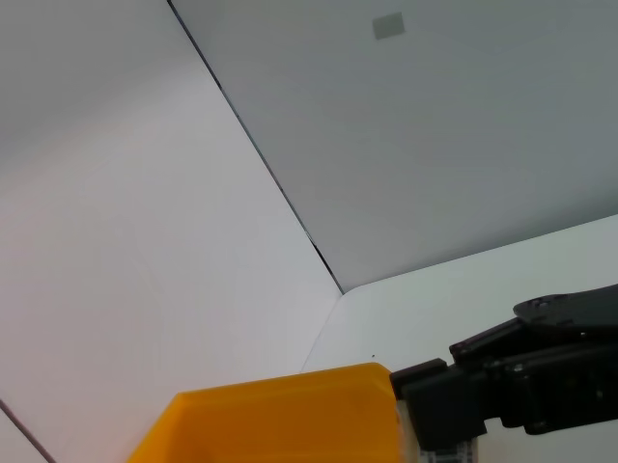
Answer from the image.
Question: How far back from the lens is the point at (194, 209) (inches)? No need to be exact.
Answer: Estimated at 22 in.

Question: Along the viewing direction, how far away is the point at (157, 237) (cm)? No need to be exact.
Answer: Its depth is about 51 cm.

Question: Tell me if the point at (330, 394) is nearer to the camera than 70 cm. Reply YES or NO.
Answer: YES

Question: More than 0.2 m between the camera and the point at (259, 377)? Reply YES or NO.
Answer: YES

